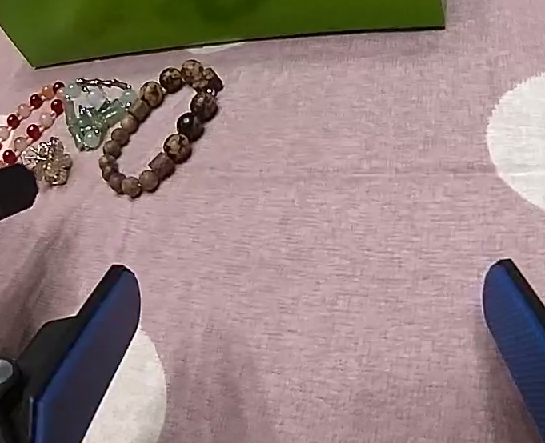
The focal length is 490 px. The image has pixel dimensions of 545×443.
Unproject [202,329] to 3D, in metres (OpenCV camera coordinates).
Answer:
(-0.023, 0.037, 0.162)

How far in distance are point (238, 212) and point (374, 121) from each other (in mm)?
61

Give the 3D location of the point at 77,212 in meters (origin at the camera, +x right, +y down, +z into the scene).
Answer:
(-0.089, -0.002, 0.214)

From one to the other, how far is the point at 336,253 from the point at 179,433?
7.8cm

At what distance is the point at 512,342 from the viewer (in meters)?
0.098

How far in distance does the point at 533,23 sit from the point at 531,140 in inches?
2.57

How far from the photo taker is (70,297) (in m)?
0.189

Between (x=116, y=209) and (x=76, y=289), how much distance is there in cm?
3.9

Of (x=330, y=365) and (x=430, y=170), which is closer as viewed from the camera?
(x=330, y=365)

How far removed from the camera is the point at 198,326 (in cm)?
16.3

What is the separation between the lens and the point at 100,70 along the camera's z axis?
0.271 m

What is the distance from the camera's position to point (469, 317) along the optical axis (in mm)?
133

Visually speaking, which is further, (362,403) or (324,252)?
(324,252)

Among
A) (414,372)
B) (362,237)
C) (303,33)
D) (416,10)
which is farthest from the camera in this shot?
(303,33)

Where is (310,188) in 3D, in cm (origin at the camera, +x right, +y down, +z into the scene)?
(1.4, -1.2, 17.6)

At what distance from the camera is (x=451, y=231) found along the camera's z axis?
14.8 cm

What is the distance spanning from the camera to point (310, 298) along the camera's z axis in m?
0.154

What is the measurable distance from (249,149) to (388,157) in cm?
5.7

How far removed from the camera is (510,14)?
0.605ft

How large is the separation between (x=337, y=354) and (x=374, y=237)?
0.040m

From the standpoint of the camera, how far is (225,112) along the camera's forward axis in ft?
0.697

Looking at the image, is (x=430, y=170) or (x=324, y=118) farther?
(x=324, y=118)

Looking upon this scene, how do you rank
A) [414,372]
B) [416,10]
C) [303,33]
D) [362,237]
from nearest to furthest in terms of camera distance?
[414,372] < [362,237] < [416,10] < [303,33]
